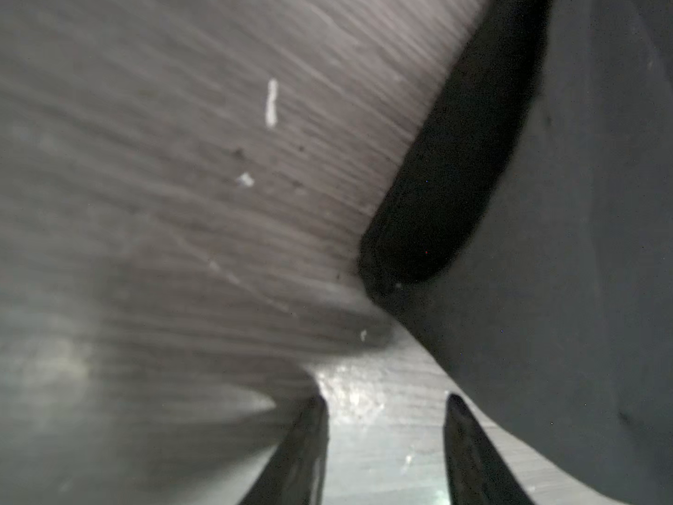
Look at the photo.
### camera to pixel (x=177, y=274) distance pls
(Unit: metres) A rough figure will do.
about 0.08 m

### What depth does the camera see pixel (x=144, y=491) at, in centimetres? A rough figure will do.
about 8 cm

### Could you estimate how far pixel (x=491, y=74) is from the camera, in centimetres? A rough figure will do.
about 9 cm

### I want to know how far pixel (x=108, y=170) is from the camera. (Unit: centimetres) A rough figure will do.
about 7 cm

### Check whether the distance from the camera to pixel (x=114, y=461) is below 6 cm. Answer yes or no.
no

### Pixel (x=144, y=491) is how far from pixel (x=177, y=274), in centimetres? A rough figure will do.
about 5 cm

